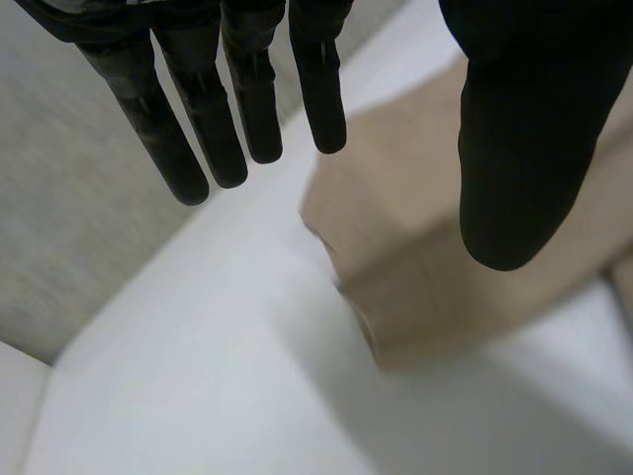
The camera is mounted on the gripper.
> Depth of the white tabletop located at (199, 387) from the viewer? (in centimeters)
37.5 cm.
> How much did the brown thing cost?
The photo can't tell me its price.
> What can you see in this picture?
Black gripper fingers, a brown paper-like item, a white surface and a grey area
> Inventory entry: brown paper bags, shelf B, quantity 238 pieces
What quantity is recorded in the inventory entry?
238 pieces
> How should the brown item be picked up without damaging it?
Grip it gently by an edge and avoid squeezing hard, since it looks like it could crease or tear.
